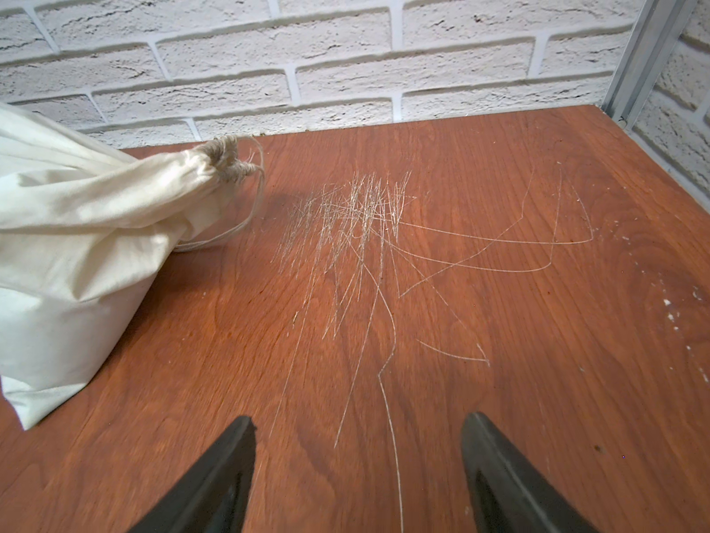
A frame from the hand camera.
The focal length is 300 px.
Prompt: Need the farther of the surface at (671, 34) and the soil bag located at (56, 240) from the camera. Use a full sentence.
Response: Of the surface at (671, 34) and the soil bag located at (56, 240), the one with the larger depth is the surface at (671, 34).

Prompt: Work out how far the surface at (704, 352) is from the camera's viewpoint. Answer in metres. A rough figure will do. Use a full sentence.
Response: The z-distance from the camera to the surface at (704, 352) is 0.17 m.

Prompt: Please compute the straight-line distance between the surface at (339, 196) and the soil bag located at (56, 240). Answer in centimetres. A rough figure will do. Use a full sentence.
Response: A straight line from the surface at (339, 196) to the soil bag located at (56, 240) would be 22 cm long.

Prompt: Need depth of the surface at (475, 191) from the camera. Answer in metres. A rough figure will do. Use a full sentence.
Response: The distance between the lens and the surface at (475, 191) is 0.29 m.

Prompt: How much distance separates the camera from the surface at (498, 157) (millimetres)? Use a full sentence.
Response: The surface at (498, 157) sits 317 mm from the camera.

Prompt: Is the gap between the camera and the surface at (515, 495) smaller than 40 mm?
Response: Nope.

